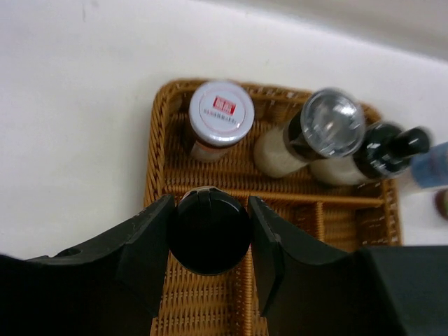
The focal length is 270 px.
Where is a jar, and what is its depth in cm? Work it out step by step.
Position in the image: (221, 112)
Endpoints: (189, 117), (250, 127)
Size in the image = √((250 − 189)² + (127 − 117)²) = 62 px
True size ≈ 5.8 cm
Depth = focal length × true size ÷ size in the image = 270 × 5.8 ÷ 62 = 25.3 cm
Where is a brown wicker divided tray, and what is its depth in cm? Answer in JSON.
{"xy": [348, 217], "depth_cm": 36.8}
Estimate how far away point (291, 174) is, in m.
0.362
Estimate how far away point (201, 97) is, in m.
0.253
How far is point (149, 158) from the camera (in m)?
0.272
